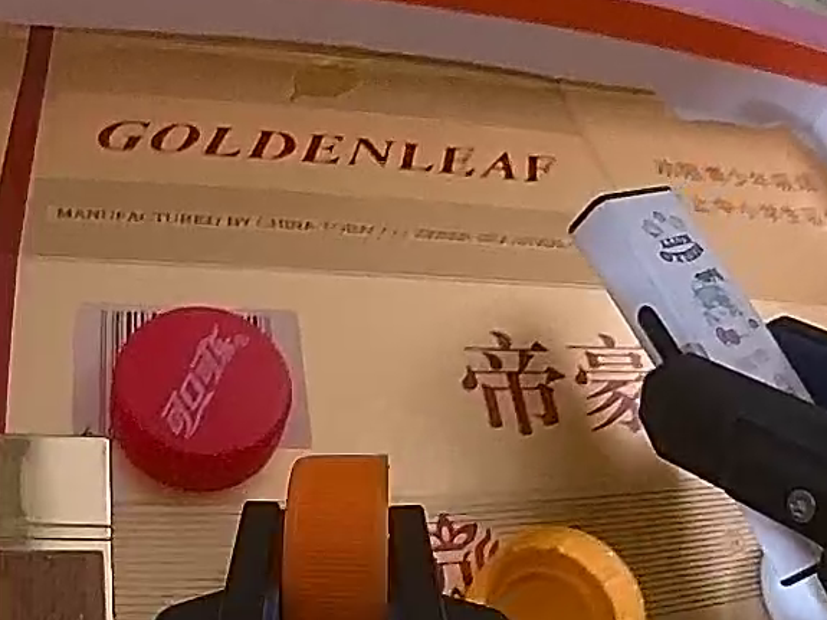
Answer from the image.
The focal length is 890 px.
Query: How wide do my fingers need to spread to hold the red cap located at (200, 389) (mm)?
Result: 30
Query: What distance separates the red cap located at (200, 389) from the camera (mm)?
Result: 143
